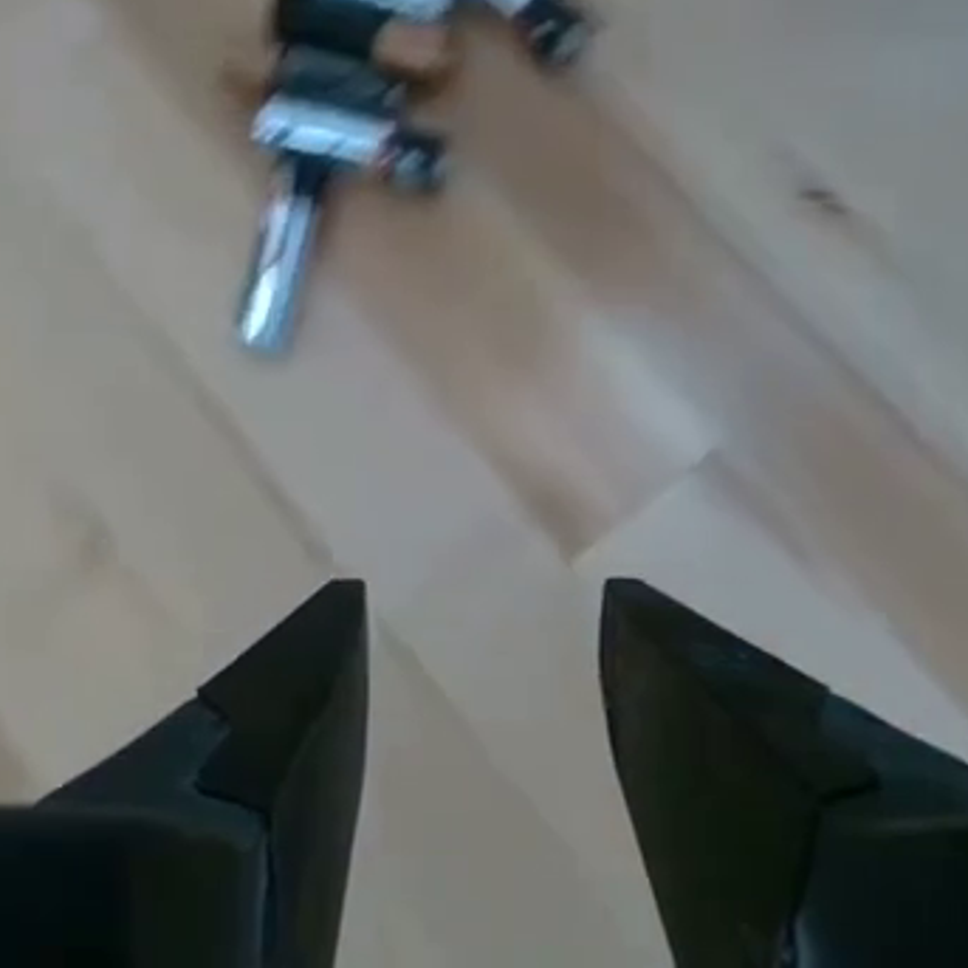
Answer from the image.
After the wrist spins the camera 360 degrees about its viewing axis, where does the black-and-copper battery located at 300,176 appear, left or right?
left
To move the black-and-copper battery located at 300,176 toward the middle of the image, do I slide it right or left?
right
